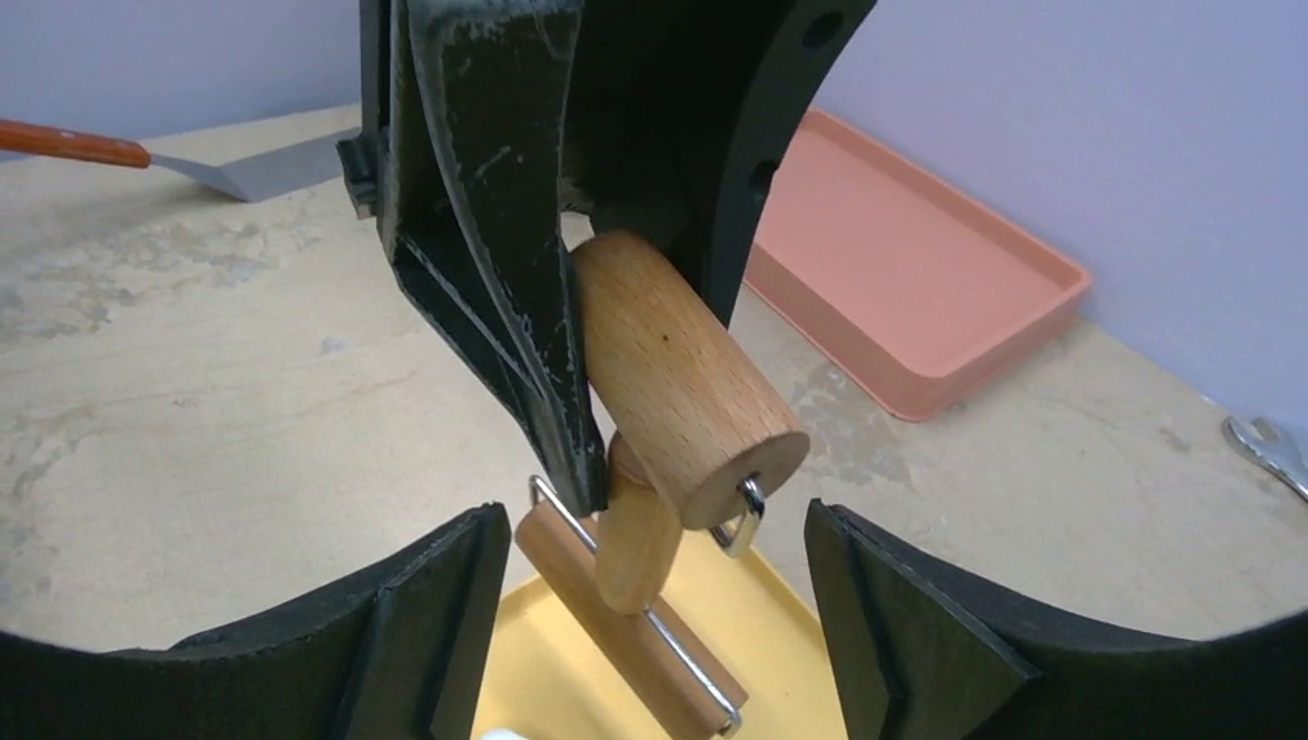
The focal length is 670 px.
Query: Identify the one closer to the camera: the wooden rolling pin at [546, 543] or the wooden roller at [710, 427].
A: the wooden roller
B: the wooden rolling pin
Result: A: the wooden roller
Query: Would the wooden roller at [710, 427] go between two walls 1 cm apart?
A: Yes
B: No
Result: B: No
